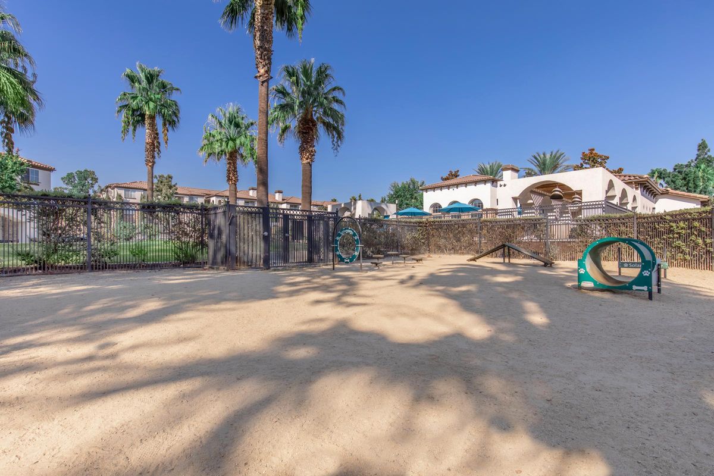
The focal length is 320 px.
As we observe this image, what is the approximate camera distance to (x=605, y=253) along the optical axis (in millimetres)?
12836

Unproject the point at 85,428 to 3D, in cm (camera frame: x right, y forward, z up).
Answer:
(-181, 217, -127)

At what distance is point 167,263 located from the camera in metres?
11.9

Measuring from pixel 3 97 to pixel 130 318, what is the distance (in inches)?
411

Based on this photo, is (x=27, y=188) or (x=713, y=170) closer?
(x=27, y=188)

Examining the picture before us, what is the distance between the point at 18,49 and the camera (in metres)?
10.9

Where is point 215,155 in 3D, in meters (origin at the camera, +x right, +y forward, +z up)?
(-11.60, 26.55, 6.73)

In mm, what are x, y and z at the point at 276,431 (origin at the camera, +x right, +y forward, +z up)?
(-530, 2135, -1269)

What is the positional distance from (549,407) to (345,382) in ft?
5.22

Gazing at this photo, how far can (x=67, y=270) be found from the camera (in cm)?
1041

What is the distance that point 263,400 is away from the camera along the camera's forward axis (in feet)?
8.25

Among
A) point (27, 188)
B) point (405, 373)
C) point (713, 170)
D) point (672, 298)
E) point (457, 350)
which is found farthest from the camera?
point (713, 170)

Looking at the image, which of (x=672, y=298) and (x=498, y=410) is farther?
(x=672, y=298)

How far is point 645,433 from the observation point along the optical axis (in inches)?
84.1

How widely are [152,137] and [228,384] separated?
2521 centimetres

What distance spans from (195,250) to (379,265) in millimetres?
6988

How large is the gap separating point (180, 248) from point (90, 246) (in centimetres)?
260

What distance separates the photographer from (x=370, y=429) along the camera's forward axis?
7.16 feet

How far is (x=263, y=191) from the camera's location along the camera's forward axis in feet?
42.4

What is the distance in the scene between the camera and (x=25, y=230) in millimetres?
10055

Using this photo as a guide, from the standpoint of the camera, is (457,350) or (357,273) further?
(357,273)

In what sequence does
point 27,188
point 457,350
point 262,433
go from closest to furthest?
1. point 262,433
2. point 457,350
3. point 27,188

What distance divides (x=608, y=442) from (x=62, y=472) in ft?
10.5
